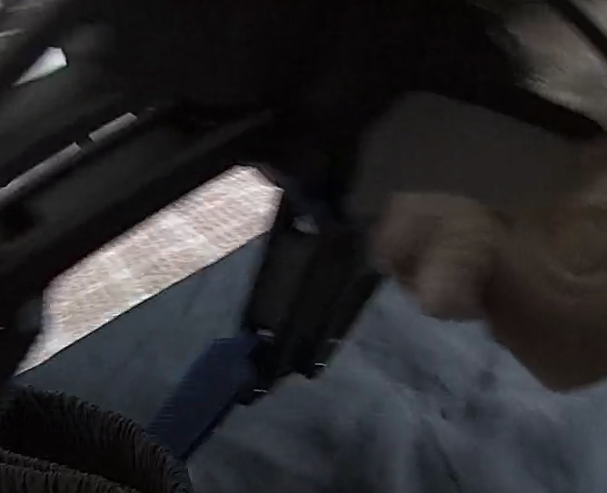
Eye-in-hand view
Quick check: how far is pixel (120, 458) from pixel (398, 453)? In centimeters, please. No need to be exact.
9 cm

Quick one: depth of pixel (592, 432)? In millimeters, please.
160 mm

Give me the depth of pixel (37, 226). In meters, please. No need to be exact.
0.09 m

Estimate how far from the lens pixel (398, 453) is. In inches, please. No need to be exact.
6 in

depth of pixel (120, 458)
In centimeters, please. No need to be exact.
14 cm

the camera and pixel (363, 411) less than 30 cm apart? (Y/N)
Y

